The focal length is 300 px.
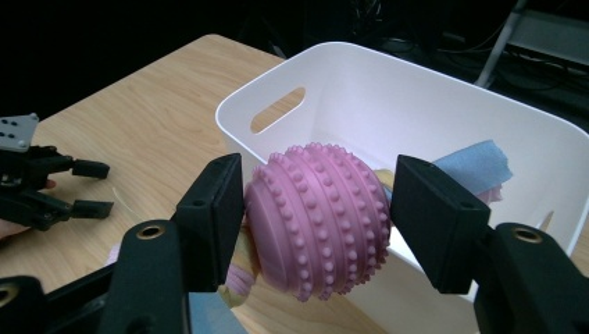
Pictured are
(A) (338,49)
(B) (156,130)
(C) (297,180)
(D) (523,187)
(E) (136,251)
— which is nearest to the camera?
(E) (136,251)

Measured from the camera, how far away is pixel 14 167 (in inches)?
12.72

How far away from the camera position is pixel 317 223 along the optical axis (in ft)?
0.296

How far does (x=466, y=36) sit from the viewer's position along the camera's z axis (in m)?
1.706

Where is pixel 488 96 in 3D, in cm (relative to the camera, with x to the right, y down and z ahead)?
(16.7, -6.0, 25.9)

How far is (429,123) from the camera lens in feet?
1.020

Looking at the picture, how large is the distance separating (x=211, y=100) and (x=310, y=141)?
0.215 meters

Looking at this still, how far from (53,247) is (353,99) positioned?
39.3 cm

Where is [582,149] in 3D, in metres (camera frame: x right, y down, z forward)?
(0.212, -0.013, 0.220)

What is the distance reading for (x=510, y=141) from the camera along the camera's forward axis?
26.3 cm

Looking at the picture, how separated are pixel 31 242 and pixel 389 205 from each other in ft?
1.423

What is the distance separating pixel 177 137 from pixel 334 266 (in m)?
0.424

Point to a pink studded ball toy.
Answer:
(316, 219)

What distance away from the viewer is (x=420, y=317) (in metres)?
0.199

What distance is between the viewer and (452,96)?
280mm

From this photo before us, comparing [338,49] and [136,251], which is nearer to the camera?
[136,251]

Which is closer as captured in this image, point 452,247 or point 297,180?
point 452,247

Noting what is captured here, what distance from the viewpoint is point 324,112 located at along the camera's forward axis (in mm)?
382
